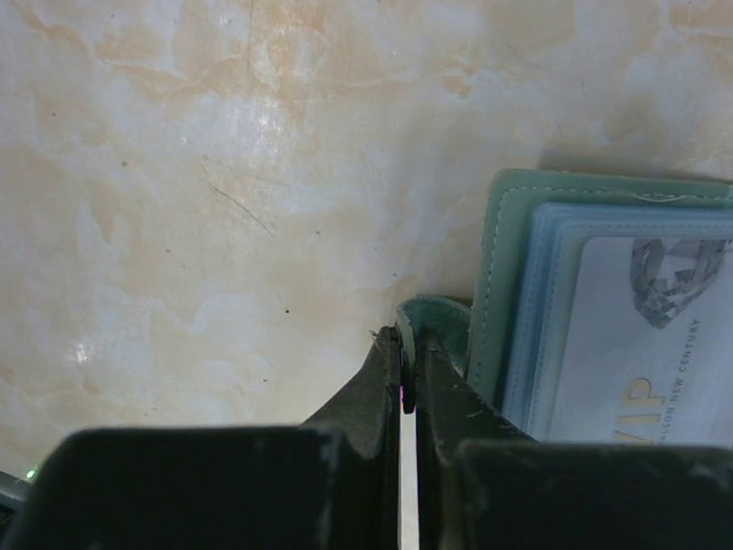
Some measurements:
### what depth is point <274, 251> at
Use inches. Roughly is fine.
Approx. 6 in

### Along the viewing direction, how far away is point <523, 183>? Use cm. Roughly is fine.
Approx. 12 cm

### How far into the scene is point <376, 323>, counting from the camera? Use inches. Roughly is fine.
Approx. 6 in

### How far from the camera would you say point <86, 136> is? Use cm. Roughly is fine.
Approx. 15 cm

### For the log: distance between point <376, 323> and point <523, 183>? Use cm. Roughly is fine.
Approx. 6 cm

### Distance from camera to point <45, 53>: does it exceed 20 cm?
No

